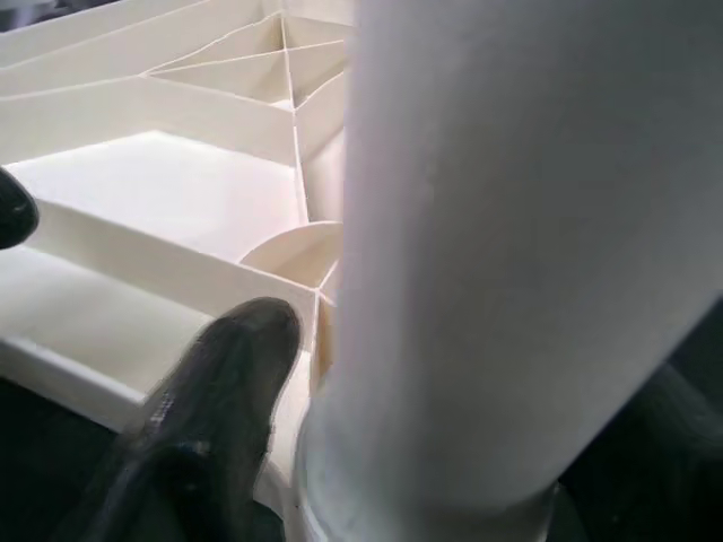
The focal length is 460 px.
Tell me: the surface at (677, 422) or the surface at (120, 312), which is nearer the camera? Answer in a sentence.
Checking the surface at (677, 422) against the surface at (120, 312), the one with less depth is the surface at (677, 422).
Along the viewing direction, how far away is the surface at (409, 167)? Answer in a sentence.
From the lens, the surface at (409, 167) is about 45 mm away.
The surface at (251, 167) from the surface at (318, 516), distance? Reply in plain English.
Straight-line distance, the surface at (251, 167) to the surface at (318, 516): 223 mm.
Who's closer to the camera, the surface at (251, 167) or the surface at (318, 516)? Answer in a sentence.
Of the surface at (251, 167) and the surface at (318, 516), the lower depth value goes to the surface at (318, 516).
